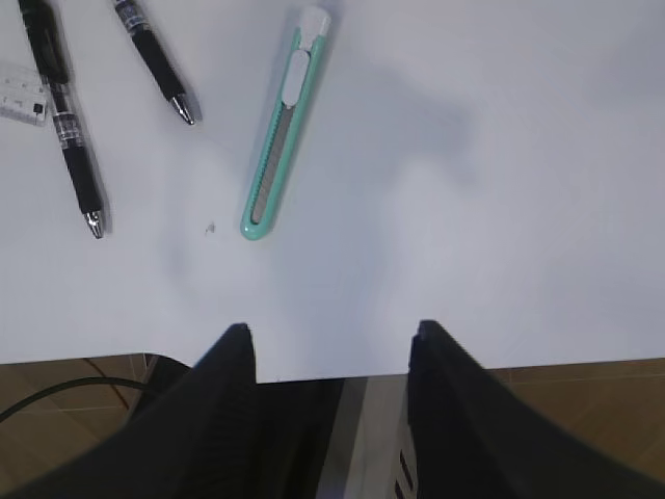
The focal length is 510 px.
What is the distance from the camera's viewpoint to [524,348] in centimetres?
28.2

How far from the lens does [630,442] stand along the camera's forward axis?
1.135 metres

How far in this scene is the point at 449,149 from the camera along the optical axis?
27.1cm

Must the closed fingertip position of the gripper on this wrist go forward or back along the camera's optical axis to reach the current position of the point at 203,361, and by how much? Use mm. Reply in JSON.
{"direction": "back", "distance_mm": 23}

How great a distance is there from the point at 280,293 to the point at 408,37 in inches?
6.20

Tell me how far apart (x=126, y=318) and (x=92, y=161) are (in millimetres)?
97

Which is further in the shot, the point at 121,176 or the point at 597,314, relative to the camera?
the point at 121,176

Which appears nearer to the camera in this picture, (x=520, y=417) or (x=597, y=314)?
(x=520, y=417)

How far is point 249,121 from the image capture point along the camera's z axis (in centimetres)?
28.4

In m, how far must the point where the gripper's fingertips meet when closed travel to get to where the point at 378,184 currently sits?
0.168

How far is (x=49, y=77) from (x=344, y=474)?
1.870 ft

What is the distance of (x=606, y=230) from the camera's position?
10.45 inches

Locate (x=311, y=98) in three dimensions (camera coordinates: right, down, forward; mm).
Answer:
(-13, -71, 277)

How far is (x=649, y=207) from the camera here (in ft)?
0.855

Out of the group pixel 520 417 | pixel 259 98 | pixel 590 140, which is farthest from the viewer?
pixel 259 98

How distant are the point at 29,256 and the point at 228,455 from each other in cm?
28.4

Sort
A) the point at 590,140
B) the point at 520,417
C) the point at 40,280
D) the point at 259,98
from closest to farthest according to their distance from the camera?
the point at 520,417
the point at 590,140
the point at 259,98
the point at 40,280

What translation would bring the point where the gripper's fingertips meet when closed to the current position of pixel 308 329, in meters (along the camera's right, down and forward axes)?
(-0.015, 0.033, 0.179)

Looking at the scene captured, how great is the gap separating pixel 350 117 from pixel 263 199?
66 millimetres

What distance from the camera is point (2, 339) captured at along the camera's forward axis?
0.332 m

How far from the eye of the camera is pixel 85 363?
49.53 inches

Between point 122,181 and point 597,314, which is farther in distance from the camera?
point 122,181

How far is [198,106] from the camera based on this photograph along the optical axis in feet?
0.943

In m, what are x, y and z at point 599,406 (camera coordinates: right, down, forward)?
(0.578, 0.388, 1.126)

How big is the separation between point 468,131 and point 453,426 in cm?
20.6

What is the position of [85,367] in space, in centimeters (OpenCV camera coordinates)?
(-61.1, 33.8, 126.2)

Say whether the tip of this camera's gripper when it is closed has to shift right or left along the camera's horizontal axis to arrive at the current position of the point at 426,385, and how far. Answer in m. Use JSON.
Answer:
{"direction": "right", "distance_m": 0.020}
